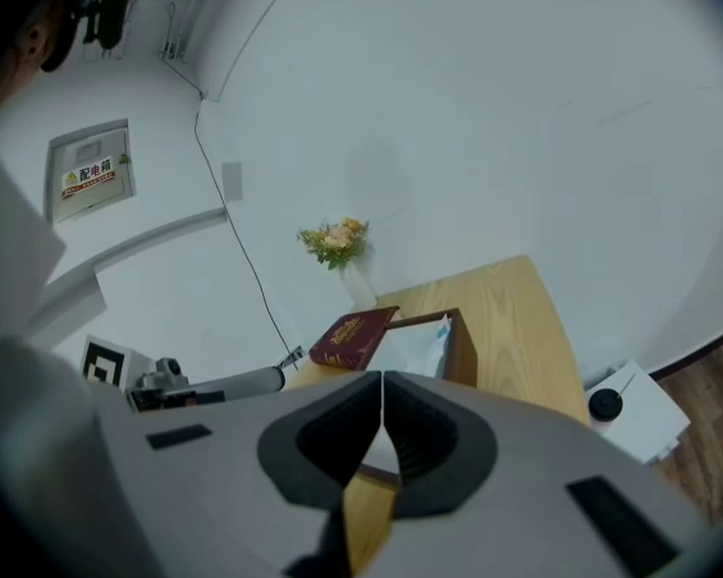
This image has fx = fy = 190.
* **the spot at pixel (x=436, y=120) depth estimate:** 33.7 centimetres
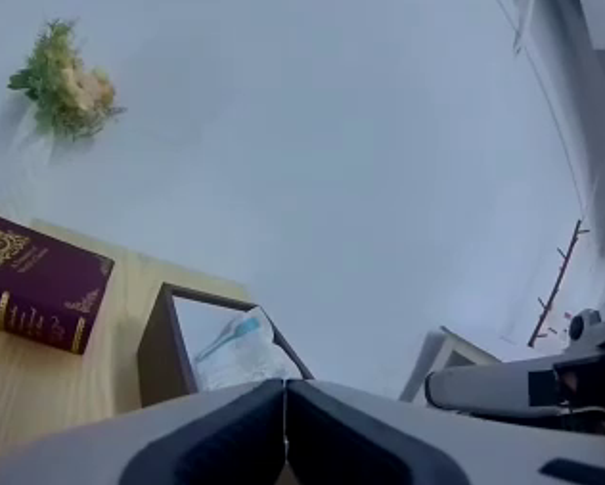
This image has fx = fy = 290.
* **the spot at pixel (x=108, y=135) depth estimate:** 44.5 centimetres
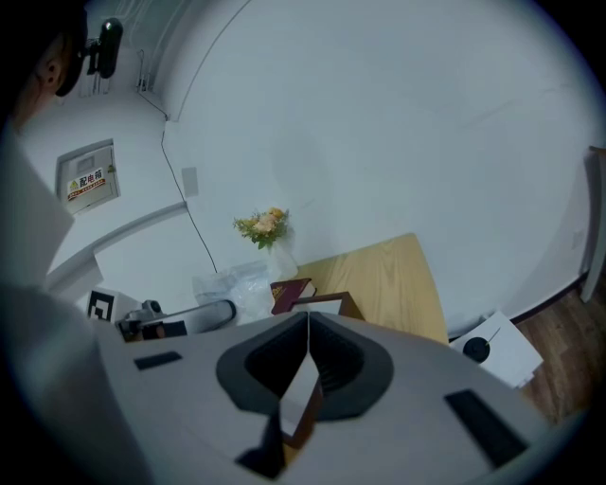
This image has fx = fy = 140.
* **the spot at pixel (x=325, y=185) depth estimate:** 45.3 centimetres
